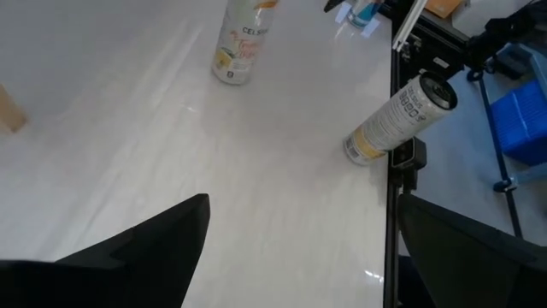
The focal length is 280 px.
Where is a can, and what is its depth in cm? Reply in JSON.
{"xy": [424, 101], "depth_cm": 30.6}
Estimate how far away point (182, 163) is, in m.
0.332
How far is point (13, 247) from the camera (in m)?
0.244
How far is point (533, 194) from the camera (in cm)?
201.6
